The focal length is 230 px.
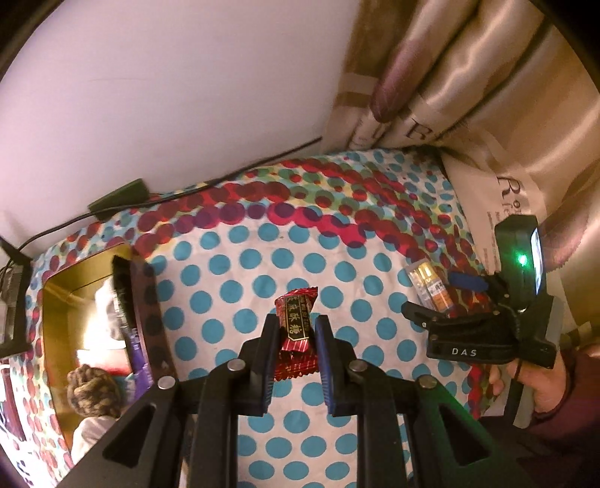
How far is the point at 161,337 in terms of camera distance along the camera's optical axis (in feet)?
0.60

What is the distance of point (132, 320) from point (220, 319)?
0.284 ft

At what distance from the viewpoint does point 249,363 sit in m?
0.08

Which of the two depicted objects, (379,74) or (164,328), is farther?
(379,74)

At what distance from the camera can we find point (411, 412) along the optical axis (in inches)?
2.29

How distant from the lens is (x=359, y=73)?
0.711 ft

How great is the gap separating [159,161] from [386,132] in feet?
1.12

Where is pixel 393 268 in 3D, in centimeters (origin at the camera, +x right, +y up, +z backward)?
(11.3, -1.2, -25.1)

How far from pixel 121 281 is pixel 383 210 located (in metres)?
0.31

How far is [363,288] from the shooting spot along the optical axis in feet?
0.78

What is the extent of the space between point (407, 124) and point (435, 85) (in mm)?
83

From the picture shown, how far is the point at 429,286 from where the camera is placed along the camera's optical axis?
233 mm

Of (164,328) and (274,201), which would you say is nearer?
(164,328)

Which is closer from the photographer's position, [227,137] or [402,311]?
[402,311]

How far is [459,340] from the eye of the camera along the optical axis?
0.453 ft

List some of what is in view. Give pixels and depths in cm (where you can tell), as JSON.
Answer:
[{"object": "gold box", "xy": [56, 300]}, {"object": "red candy", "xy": [296, 312], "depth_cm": 12.0}, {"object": "dotty blanket", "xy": [240, 263], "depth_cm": 23.8}]

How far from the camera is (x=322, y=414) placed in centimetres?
17.8

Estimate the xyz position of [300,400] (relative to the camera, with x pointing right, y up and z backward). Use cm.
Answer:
(0.4, -13.0, -18.3)
